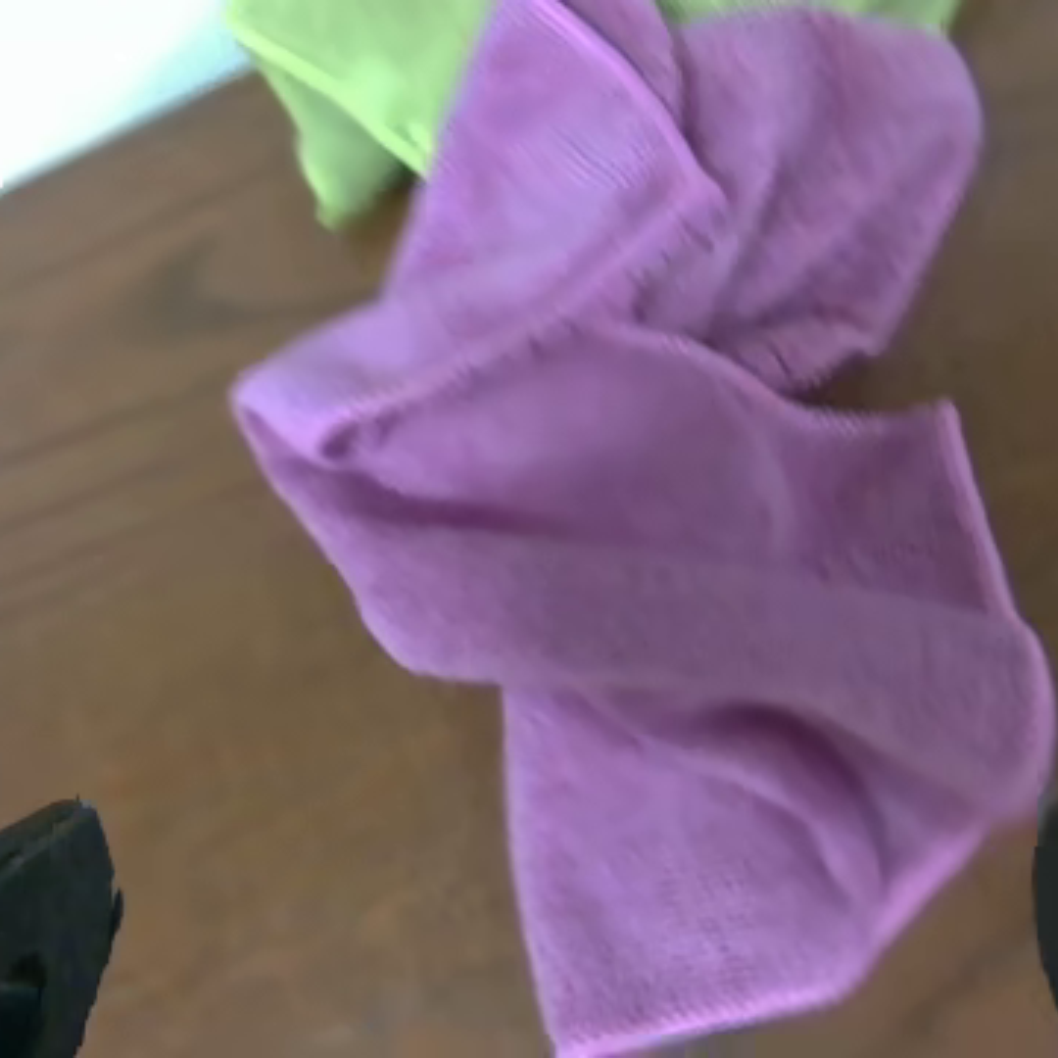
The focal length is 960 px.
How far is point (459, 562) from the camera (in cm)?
18.5
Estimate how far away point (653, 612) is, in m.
0.170
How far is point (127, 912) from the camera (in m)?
0.216
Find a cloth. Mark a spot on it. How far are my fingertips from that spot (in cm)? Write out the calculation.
Where the fingertips would meet: at (556, 874), depth: about 9.5 cm
Cloth: at (774, 195), depth: about 20.8 cm
Ahead = object depth - fingertip depth = 20.8 - 9.5 = 11.3 cm
Right of the fingertips: about 4.8 cm
Down from the fingertips: about -10.7 cm
Straight-line distance = sqrt(ahead^2 + right^2 + down^2) = sqrt(11.3^2 + 4.8^2 + (-10.7)^2) = 16.3 cm
